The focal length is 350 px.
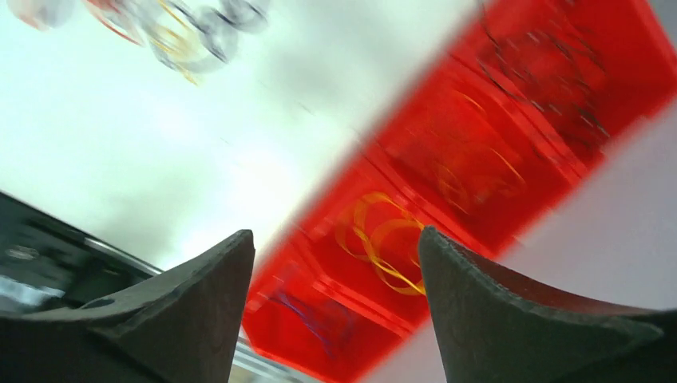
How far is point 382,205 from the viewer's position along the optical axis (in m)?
0.400

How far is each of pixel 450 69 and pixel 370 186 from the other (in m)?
0.130

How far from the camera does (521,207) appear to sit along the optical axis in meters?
0.369

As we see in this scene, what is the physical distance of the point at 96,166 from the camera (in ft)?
1.153

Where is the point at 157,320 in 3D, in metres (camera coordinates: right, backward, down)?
(-0.038, -0.071, 0.026)

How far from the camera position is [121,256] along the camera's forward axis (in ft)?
1.312

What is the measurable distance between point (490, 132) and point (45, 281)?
53.1 cm

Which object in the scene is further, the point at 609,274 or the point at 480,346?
the point at 609,274

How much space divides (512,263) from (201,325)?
13.48 inches

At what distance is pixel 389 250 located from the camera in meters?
0.431

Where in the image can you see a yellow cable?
(384, 240)

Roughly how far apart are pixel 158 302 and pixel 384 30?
0.318 metres

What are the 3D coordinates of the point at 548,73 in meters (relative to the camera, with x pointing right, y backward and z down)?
(0.213, -0.347, -0.124)

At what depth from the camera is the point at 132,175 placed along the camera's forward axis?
1.180 feet

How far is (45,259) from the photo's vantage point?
0.383m

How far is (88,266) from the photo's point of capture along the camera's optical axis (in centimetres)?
38.9

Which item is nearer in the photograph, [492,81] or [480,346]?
[480,346]

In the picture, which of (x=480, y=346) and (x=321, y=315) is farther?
(x=321, y=315)
